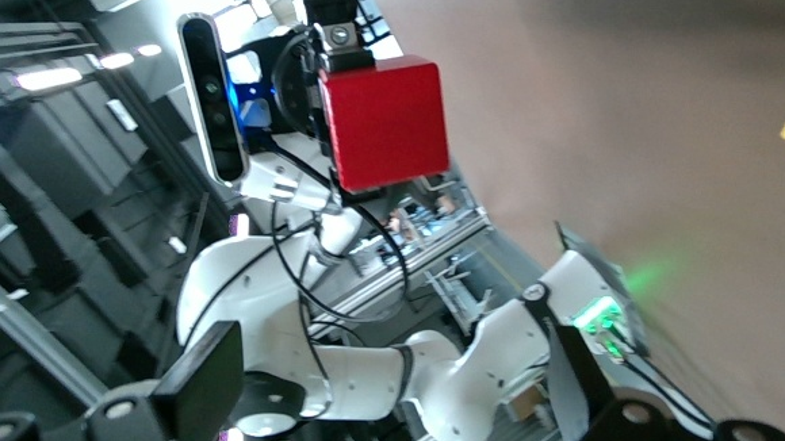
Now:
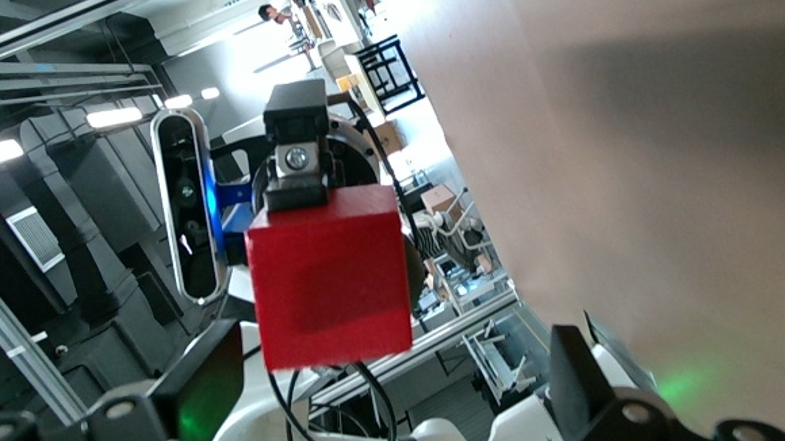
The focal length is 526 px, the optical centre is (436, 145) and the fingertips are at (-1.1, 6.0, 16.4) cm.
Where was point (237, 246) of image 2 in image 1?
[256, 137]
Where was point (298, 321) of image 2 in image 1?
[368, 149]
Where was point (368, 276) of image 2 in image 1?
[419, 113]
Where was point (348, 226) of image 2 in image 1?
[402, 75]
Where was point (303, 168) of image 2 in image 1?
[346, 43]
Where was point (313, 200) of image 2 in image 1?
[365, 62]
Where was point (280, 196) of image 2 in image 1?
[340, 58]
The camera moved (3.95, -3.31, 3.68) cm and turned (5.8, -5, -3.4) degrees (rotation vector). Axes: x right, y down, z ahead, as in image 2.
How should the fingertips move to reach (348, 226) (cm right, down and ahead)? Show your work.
In image 1: (402, 75)
Lens distortion: small
With the camera's turn undone = (402, 75) rotated by (-5.8, 5, 3.4) degrees = (451, 128)
Shift in x = 451 - 348 = 103 px
Pixels from centre = 451 - 436 = 15 px
Depth = (focal length * move right - pixels from centre * move ahead) / shift = (526 * 3.95 - 15 * 3.68) / 103 = (2077.7 - 55.2) / 103 = 2022.5 / 103 = 19.6 cm
Right of the camera = (x - centre x) * depth / focal length = (348 - 436) * 19.6 / 526 = -3.3 cm
Down from the camera = (y - centre y) * depth / focal length = (226 - 145) * 19.6 / 526 = 3.0 cm
Offset = (right, down, depth) - fingertips = (-3.3, 3.0, 19.6) - (-1.1, 6.0, 16.4) = (-2.2, -3.0, 3.2) cm
Is that point where the fingertips would close? no
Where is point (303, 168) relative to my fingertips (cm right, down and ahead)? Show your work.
In image 1: (346, 43)
Lens distortion: small
With the camera's turn undone = (346, 43) rotated by (-5.8, 5, 3.4) degrees = (398, 94)
Shift in x = 398 - 303 = 95 px
Pixels from centre = 398 - 436 = -38 px
Depth = (focal length * move right - pixels from centre * move ahead) / shift = (526 * 3.95 - (-38) * 3.68) / 95 = (2077.7 - (-139.84)) / 95 = 2217.54 / 95 = 23.3 cm
Right of the camera = (x - centre x) * depth / focal length = (303 - 436) * 23.3 / 526 = -5.9 cm
Down from the camera = (y - centre y) * depth / focal length = (168 - 145) * 23.3 / 526 = 1.0 cm
Offset = (right, down, depth) - fingertips = (-5.9, 1.0, 23.3) - (-1.1, 6.0, 16.4) = (-4.8, -5.0, 6.9) cm
Is that point where the fingertips would close? no
